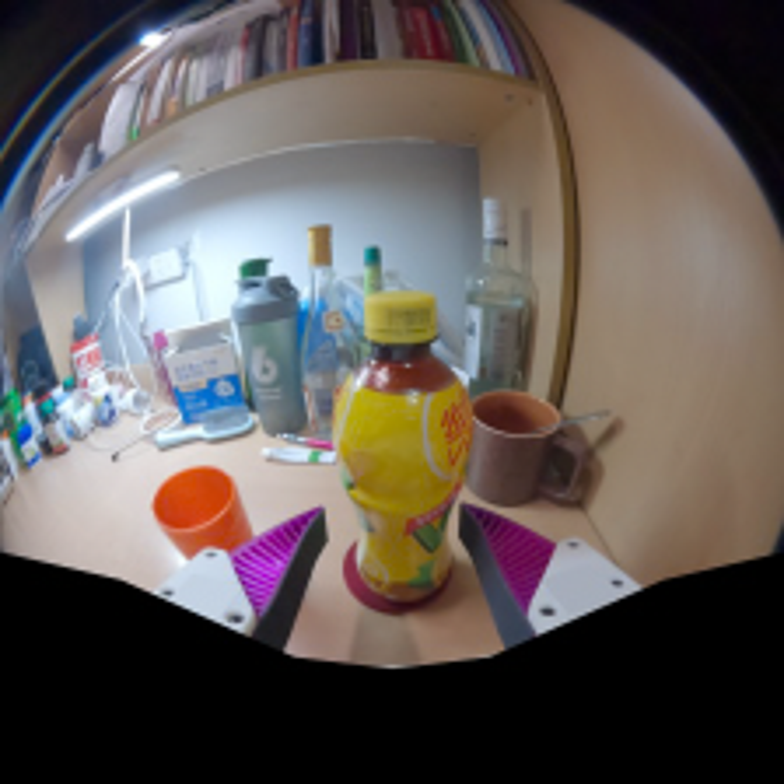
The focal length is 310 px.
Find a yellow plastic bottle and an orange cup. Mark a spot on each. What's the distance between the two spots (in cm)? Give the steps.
Yellow plastic bottle: at (400, 435), depth: about 11.5 cm
Orange cup: at (201, 509), depth: about 21.2 cm
Gap across the image: about 19.1 cm
Depth gap = 21.2 - 11.5 = 9.7 cm
Distance = sqrt(gap across the image^2 + depth gap^2) = sqrt(19.1^2 + 9.7^2) = 21.4 cm
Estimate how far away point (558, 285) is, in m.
0.261
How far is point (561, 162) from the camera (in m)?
0.198
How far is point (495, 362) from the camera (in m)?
0.344
